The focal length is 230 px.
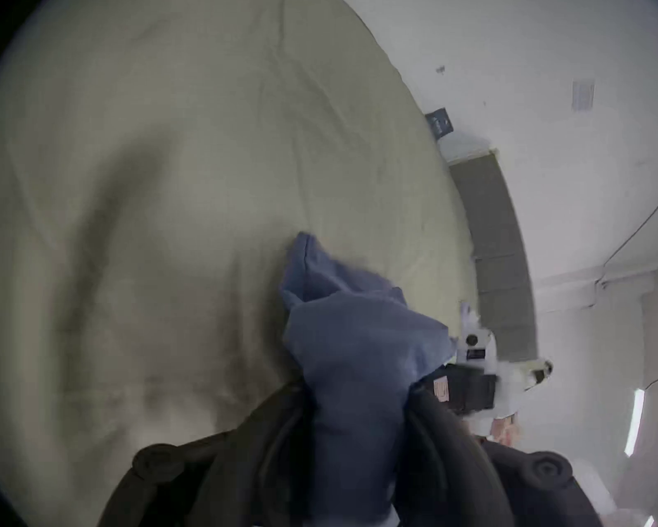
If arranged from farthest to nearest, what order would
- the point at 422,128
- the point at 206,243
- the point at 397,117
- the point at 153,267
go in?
the point at 422,128, the point at 397,117, the point at 206,243, the point at 153,267

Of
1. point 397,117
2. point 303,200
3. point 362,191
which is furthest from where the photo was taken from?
point 397,117

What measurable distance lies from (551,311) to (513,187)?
4254 mm

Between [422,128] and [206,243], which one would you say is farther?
[422,128]

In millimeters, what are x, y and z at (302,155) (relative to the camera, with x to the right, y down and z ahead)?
(-21, -80, 162)

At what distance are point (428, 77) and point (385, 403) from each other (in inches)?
48.16

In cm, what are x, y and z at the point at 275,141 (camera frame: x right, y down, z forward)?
(-3.7, -8.1, 14.1)

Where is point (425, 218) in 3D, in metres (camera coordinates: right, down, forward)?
(0.187, -0.091, 0.428)

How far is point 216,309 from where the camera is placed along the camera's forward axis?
0.318 ft

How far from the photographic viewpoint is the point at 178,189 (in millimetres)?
90

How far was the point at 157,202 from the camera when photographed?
0.267 feet

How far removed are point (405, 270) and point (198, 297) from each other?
25.1 cm

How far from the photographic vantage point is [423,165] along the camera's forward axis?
532 mm

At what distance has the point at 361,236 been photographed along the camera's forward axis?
0.696 feet

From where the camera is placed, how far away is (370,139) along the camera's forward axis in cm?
27.4

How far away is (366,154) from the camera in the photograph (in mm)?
254

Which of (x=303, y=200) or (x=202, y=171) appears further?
(x=303, y=200)

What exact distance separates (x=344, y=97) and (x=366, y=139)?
0.198 ft

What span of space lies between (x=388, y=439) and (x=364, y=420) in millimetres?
12

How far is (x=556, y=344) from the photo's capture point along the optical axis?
10.000 feet

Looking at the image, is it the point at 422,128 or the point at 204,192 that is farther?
the point at 422,128

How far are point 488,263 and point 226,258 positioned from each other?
1.125 m

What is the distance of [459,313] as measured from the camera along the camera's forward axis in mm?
641
